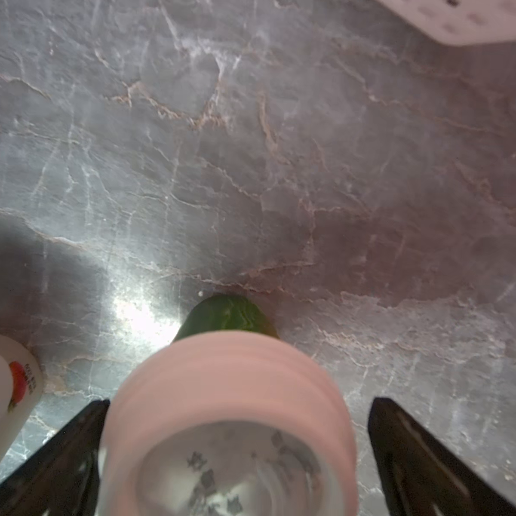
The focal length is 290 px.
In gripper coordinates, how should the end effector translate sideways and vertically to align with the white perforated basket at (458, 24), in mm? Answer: Right: 87 mm / up: 112 mm
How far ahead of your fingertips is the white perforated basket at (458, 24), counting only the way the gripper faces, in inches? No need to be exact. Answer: 3 in
